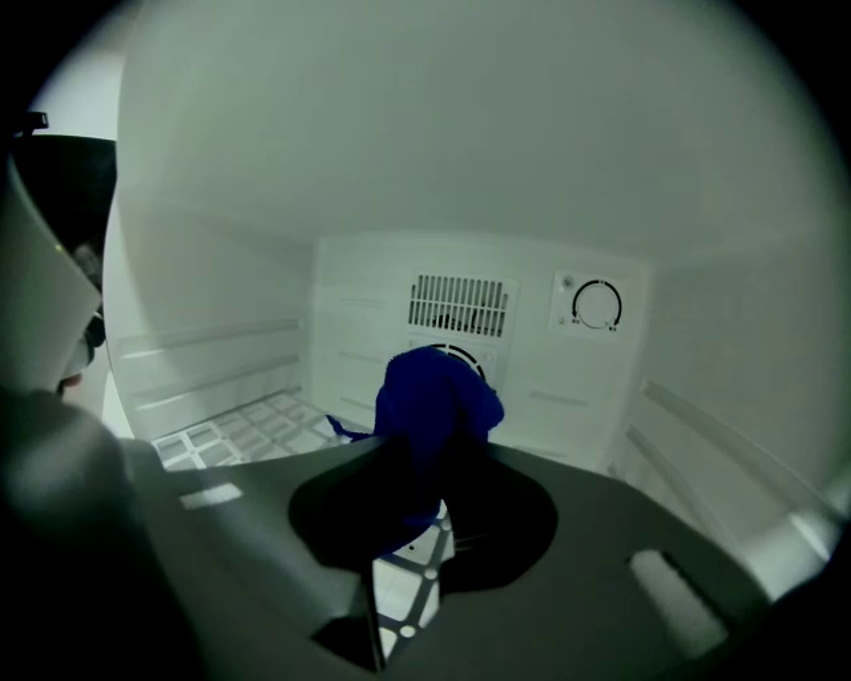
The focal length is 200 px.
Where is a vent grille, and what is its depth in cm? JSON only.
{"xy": [450, 303], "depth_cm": 17.5}
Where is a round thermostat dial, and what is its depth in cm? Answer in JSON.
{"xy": [599, 303], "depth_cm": 13.7}
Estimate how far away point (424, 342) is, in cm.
18.4
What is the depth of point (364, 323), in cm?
20.3
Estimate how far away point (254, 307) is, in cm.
15.5
